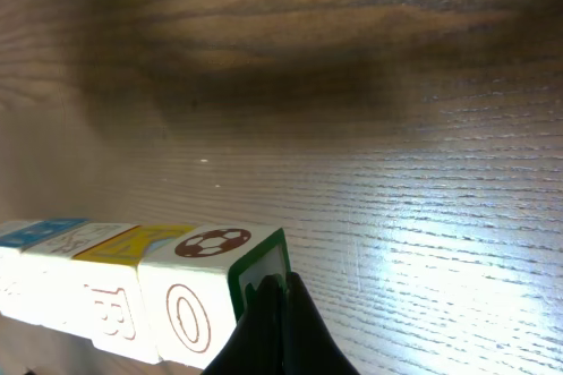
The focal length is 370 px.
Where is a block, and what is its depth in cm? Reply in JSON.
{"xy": [198, 273], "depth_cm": 9.1}
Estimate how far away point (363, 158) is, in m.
0.166
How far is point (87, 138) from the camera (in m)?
0.301
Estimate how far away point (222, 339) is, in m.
0.091
